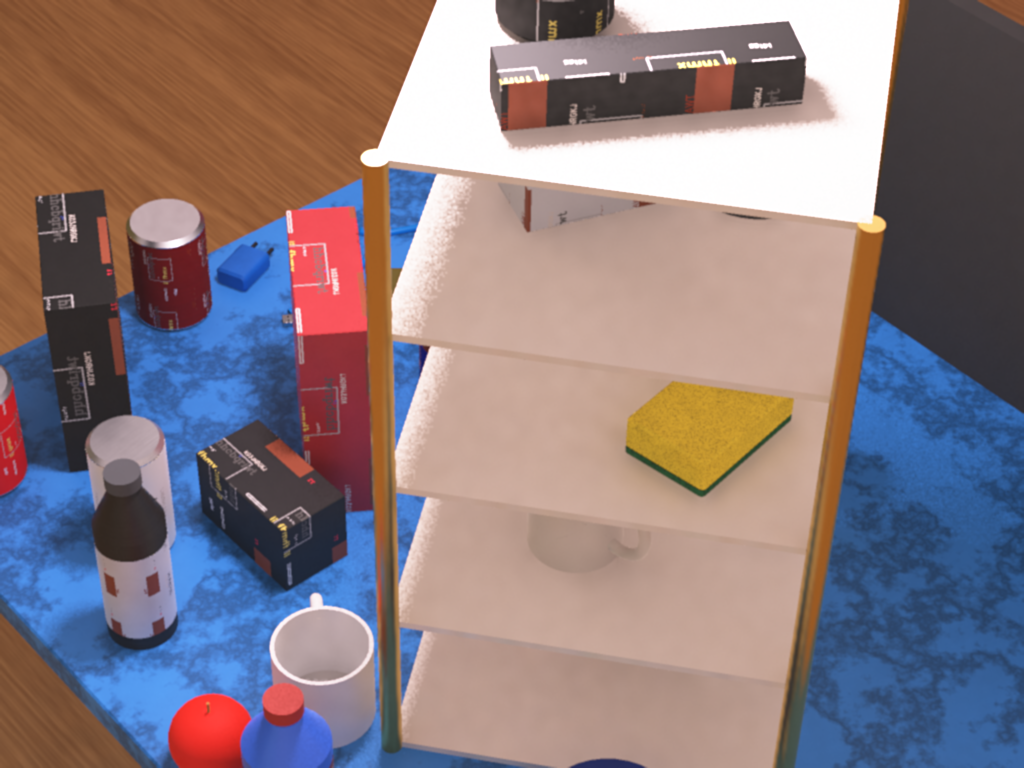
(1) Estimate the distance from the camera to the box located at (272, 504). I need it in feet. No need to be exact. Number only.
Solution: 6
(2) Tell me the distance from the camera to the spot at (427, 584). I need it in feet. No need to be exact. Number only.
Solution: 6
(3) Measured from the camera, is the spot at (144, 238) farther than the sponge located at (703, 431)?
Solution: yes
